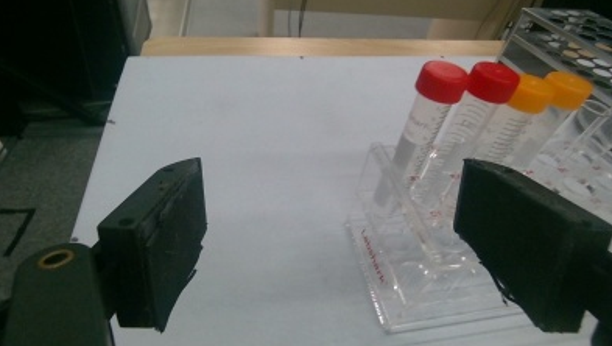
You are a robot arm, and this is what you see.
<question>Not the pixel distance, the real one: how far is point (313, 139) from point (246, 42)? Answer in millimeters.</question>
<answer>244 millimeters</answer>
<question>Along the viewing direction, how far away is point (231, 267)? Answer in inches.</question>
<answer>8 inches</answer>
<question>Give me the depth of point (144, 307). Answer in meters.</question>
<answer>0.07 meters</answer>
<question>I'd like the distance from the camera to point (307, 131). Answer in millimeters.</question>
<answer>310 millimeters</answer>
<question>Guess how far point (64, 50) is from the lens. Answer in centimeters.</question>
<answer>111 centimeters</answer>
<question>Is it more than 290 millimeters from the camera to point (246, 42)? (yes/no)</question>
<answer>yes</answer>
